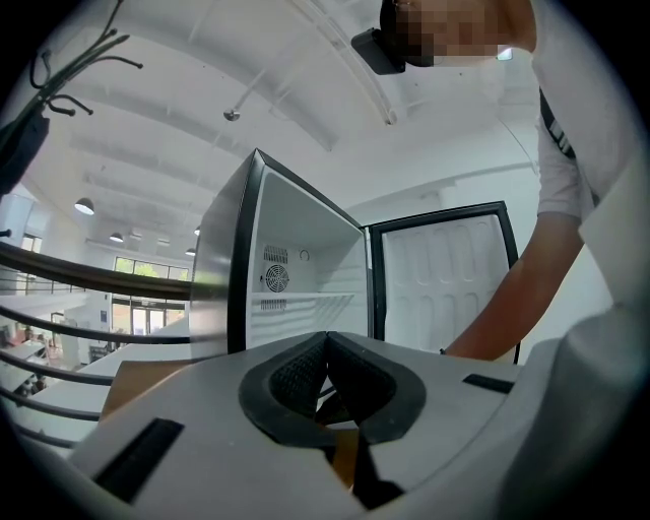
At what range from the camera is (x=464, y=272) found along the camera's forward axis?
0.35 metres

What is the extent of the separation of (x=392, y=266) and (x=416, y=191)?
6.917ft

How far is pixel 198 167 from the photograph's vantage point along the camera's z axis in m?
2.87

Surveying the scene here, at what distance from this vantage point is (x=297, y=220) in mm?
391

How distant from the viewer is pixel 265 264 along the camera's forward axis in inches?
17.01

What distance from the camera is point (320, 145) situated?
2.87m

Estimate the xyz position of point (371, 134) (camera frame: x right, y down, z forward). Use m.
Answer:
(0.850, -2.301, 2.365)

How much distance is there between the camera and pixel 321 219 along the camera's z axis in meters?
0.41

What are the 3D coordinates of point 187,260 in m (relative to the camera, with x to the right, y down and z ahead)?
(-4.483, 0.106, 3.994)

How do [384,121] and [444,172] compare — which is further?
[384,121]

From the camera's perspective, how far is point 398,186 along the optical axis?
2.00 meters

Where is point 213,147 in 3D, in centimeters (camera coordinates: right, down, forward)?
(-248.5, -243.8, 252.8)

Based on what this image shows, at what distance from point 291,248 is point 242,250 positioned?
0.34 m

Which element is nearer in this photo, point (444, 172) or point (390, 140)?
point (444, 172)

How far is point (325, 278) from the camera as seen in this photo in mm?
577

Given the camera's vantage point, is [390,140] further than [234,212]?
Yes

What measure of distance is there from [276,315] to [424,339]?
0.45m

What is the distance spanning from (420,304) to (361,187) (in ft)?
7.87

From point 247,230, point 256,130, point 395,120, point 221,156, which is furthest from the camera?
point 221,156

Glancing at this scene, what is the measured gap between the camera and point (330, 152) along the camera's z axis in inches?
114.76

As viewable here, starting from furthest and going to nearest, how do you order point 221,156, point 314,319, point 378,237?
point 221,156, point 314,319, point 378,237

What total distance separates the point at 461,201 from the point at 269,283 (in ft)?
7.95

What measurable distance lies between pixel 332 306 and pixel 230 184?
48.2 centimetres
